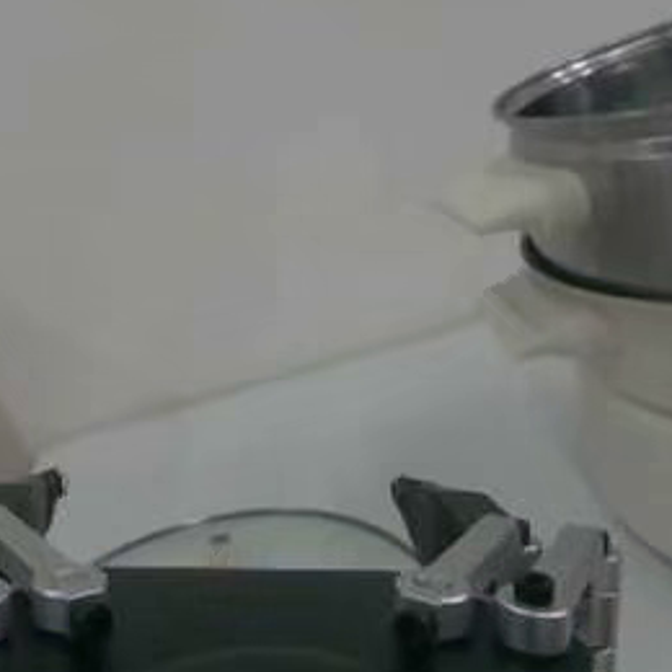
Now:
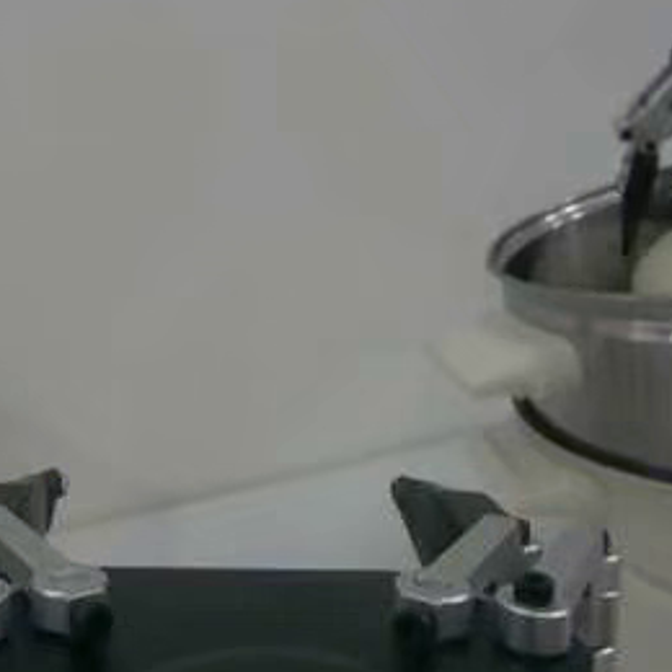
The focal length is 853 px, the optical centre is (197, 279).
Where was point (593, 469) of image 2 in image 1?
[601, 302]
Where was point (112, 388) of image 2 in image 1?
[121, 290]
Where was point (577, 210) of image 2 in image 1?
[585, 66]
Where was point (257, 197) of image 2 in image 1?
[258, 88]
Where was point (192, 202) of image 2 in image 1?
[193, 97]
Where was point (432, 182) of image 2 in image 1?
[436, 63]
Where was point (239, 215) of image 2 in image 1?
[240, 108]
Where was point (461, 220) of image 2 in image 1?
[466, 102]
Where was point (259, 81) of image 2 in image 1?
out of view
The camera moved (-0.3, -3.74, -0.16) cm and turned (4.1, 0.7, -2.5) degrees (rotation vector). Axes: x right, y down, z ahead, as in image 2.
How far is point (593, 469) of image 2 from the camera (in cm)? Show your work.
Same point in image 1: (601, 302)
Lens distortion: small
With the camera's turn undone = (601, 302) rotated by (-4.1, -0.7, 2.5) degrees = (588, 380)
Disparity in y = 380 − 469 = -89 px
Pixels from centre = 380 − 279 = 101 px
Depth = (focal length × move down − pixels from centre × move ahead) ÷ disparity = (853 × (-3.74) − 101 × (-0.16)) ÷ (-89) = (-3190.22 − (-16.16)) ÷ (-89) = -3174.06 ÷ (-89) = 35.7 cm
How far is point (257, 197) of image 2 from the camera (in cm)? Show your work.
Same point in image 1: (258, 88)
Lens distortion: small
With the camera's turn undone = (258, 88) rotated by (-4.1, -0.7, 2.5) degrees = (254, 154)
Disparity in y = 154 − 197 = -43 px
Pixels from centre = 154 − 279 = -125 px
Depth = (focal length × move down − pixels from centre × move ahead) ÷ disparity = (853 × (-3.74) − (-125) × (-0.16)) ÷ (-43) = (-3190.22 − 20) ÷ (-43) = -3210.22 ÷ (-43) = 74.7 cm
